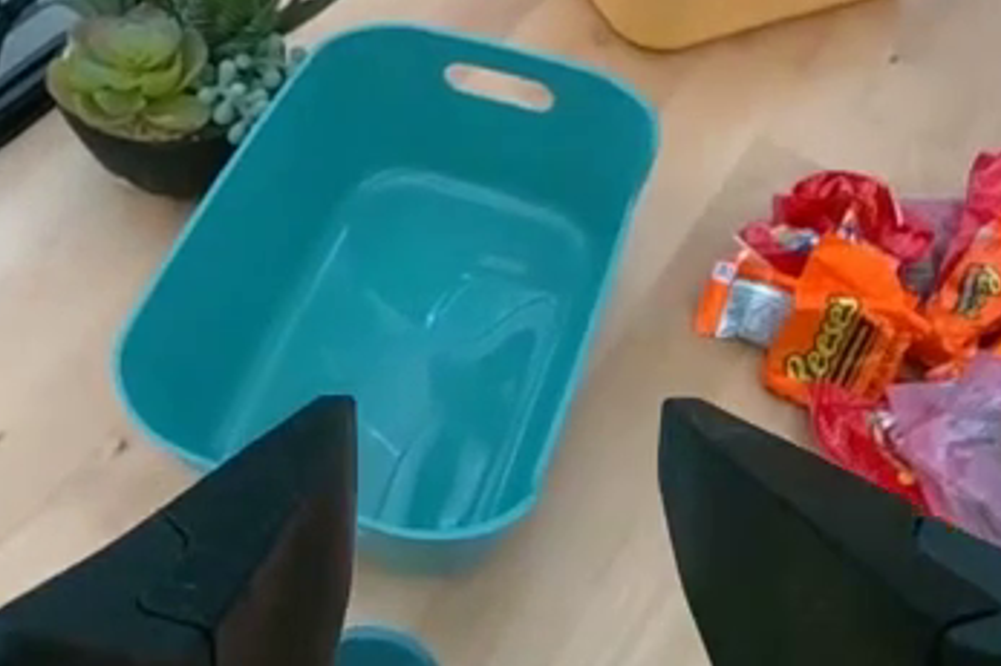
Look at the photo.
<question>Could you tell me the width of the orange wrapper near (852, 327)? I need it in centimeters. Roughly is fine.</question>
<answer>4cm</answer>
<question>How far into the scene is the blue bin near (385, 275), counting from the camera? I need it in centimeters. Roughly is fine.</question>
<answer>41cm</answer>
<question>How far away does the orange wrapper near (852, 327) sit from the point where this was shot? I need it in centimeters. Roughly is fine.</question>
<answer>36cm</answer>
